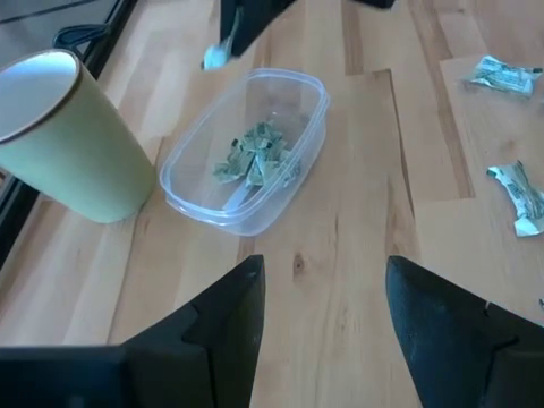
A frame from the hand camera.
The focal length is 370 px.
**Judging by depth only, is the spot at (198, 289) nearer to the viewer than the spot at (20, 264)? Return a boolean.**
true

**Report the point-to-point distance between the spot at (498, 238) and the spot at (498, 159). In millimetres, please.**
66

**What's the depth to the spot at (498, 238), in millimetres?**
229

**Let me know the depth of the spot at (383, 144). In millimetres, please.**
297

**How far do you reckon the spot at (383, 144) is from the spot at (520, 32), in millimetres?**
178

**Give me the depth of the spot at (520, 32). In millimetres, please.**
324

